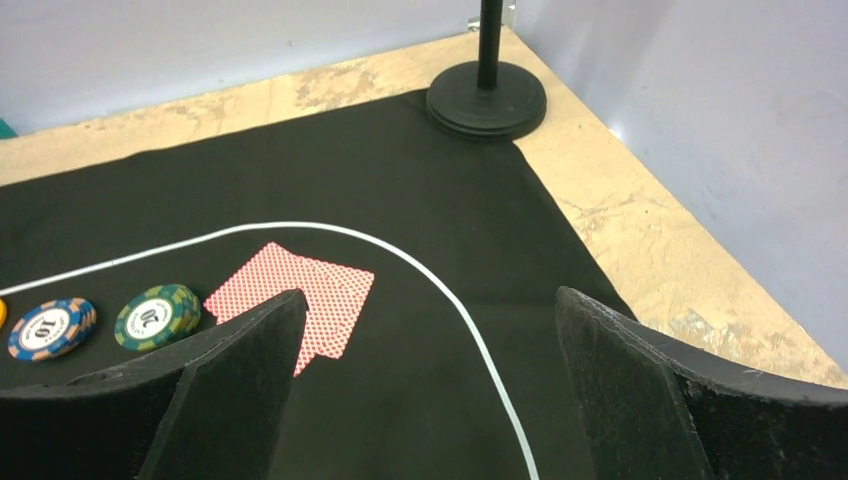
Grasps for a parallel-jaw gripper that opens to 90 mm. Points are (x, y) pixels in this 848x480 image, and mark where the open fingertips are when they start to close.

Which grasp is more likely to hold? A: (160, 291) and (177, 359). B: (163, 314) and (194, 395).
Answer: A

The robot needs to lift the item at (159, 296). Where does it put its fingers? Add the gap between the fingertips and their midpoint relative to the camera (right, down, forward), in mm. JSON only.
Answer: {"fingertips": [[116, 367], [210, 285]], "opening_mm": 69, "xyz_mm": [-167, 49, 270]}

